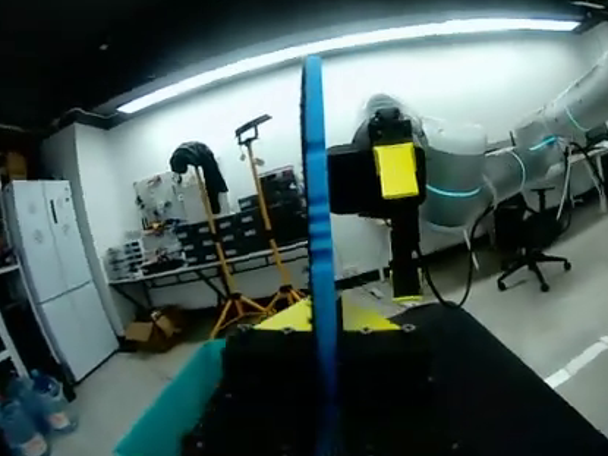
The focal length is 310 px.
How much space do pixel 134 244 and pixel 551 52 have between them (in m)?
5.665

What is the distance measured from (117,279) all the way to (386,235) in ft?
9.614

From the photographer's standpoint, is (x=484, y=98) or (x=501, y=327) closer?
(x=501, y=327)

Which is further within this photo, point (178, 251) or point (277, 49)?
point (178, 251)

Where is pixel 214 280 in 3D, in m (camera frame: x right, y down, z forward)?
(-0.969, 0.587, 3.235)

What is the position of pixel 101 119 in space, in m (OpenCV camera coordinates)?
(-2.559, -1.241, 3.073)

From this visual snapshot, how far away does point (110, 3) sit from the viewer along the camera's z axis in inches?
78.12

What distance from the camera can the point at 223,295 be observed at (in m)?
3.129

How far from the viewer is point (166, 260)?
2.964m

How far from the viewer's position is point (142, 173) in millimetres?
3251

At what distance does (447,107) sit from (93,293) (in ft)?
13.821

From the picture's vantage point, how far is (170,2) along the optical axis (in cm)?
234.1

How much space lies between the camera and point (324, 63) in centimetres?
291.4

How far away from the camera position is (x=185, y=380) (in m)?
0.552

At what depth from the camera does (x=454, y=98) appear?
2793 millimetres

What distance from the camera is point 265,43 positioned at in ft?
8.383

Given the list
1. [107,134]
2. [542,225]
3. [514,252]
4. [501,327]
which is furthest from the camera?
[107,134]

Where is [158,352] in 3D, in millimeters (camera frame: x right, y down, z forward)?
(-1466, 1293, 2702)

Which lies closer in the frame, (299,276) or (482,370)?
(482,370)

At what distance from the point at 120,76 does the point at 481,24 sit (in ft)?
13.529

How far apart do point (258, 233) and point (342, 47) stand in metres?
2.125

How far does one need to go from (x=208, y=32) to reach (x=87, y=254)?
272.7 cm

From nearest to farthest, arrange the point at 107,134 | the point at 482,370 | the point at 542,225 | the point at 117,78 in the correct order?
1. the point at 482,370
2. the point at 542,225
3. the point at 117,78
4. the point at 107,134
